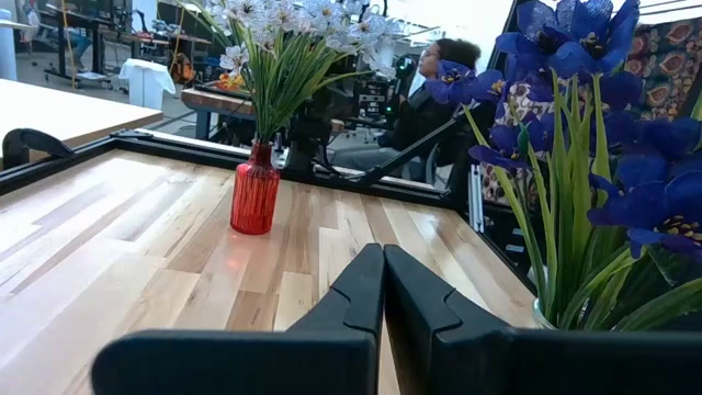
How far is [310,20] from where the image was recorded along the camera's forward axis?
15.30 inches

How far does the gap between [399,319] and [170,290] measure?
0.341 meters

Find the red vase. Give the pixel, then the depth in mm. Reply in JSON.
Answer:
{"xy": [255, 191], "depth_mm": 480}

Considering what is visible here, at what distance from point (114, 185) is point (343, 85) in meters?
0.384

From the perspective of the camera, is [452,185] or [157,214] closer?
[157,214]

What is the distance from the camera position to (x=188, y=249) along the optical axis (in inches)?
16.86

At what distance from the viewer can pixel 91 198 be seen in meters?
0.488

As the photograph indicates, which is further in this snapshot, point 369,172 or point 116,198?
point 369,172

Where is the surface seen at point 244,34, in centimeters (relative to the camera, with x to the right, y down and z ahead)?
(-12.3, -18.6, 39.7)

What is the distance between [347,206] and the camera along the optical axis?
0.681 metres

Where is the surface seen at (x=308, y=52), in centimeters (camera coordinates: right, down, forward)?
(-5.3, -17.8, 42.4)

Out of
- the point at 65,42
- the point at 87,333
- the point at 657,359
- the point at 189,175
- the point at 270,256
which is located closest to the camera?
the point at 657,359

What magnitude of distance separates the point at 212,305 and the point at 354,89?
1.262ft

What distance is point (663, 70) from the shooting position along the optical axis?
2.059m

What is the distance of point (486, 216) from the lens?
0.808m

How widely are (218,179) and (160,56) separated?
5.136 metres

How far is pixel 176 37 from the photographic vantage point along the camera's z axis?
476.5 cm

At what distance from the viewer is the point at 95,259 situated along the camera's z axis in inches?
14.63
